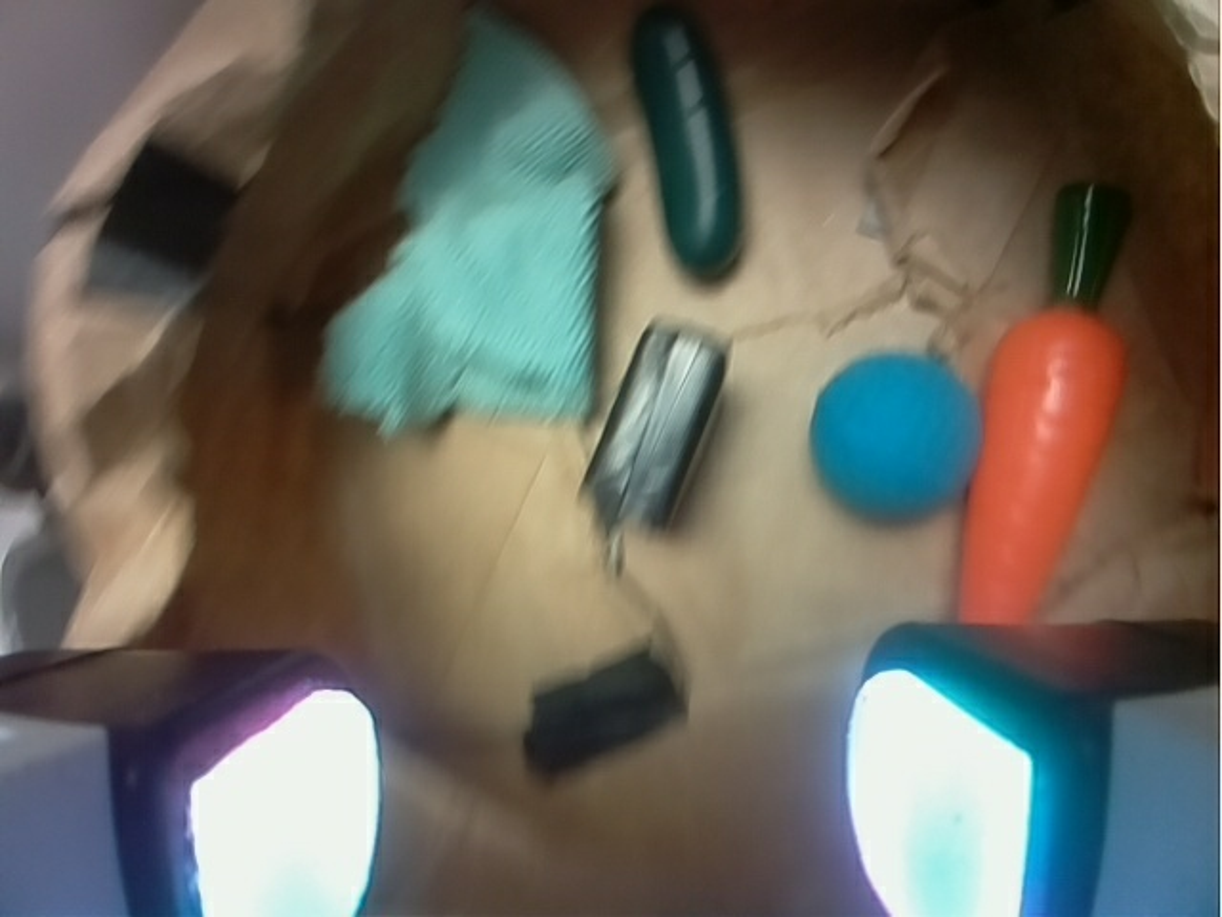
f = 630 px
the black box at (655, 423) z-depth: 15.2 centimeters
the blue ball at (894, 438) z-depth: 13.8 centimeters
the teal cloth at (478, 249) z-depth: 17.0 centimeters
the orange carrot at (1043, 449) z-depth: 13.7 centimeters
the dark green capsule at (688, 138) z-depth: 16.7 centimeters
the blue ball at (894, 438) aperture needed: 3.7 centimeters
